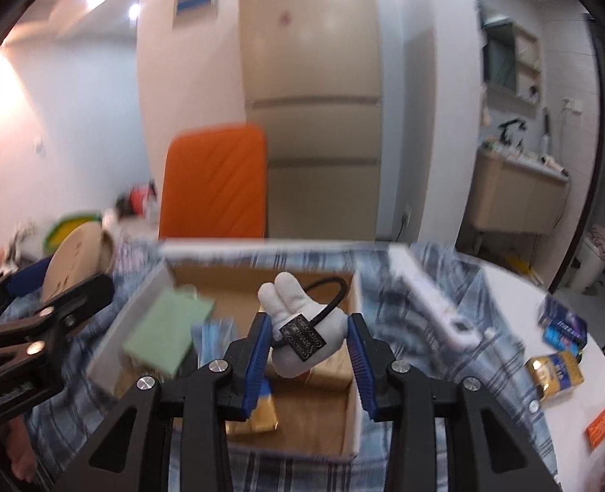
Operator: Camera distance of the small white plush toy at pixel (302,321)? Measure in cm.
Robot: 11.0 centimetres
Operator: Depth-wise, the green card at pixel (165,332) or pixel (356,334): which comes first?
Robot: pixel (356,334)
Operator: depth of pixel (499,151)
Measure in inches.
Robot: 32.5 inches
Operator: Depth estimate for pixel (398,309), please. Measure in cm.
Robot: 24.6 centimetres
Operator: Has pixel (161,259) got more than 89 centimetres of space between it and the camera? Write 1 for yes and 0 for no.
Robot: 0
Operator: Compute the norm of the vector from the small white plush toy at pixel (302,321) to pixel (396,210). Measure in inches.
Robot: 61.7 inches
